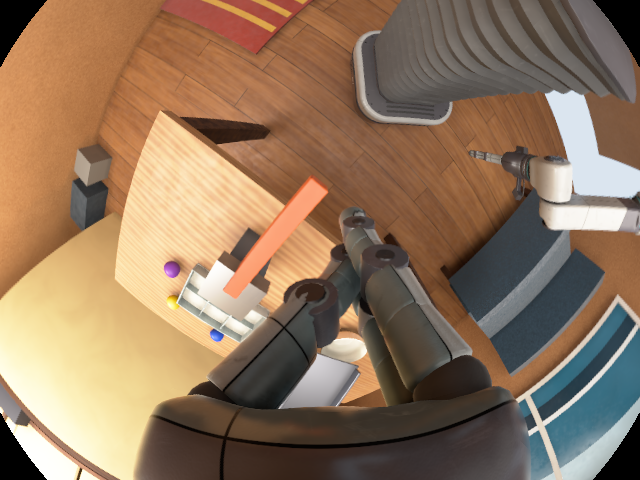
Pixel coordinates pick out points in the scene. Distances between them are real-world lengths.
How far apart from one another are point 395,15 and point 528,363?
2165 millimetres

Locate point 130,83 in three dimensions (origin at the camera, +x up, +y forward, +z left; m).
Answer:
(1.123, 0.849, 1.360)

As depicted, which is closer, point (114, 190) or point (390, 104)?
point (390, 104)

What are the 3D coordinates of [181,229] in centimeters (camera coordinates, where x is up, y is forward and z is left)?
(2.4, 43.3, 31.8)

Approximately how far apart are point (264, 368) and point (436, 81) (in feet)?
2.140

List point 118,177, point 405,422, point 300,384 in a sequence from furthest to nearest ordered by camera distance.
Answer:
point 118,177 > point 300,384 > point 405,422

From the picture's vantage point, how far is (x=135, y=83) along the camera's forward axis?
859 millimetres

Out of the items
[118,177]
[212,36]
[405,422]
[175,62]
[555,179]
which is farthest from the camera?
[118,177]

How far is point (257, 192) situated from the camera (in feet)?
1.304

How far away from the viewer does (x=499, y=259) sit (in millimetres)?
1051

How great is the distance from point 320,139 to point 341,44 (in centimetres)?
59.2

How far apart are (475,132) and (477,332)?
5.627 feet

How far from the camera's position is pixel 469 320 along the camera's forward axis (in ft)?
5.626

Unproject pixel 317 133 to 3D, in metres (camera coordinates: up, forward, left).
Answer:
(0.586, 1.109, 0.014)

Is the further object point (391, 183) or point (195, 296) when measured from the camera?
point (391, 183)

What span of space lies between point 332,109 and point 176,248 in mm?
1027

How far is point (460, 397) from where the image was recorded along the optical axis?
27mm

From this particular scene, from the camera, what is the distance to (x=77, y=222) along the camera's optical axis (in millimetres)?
1060

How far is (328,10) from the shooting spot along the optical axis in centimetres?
74.6

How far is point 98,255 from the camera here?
98.3cm

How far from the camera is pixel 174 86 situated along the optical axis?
0.923 m

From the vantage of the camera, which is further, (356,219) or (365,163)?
(365,163)

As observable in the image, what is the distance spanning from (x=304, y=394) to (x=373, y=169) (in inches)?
44.97
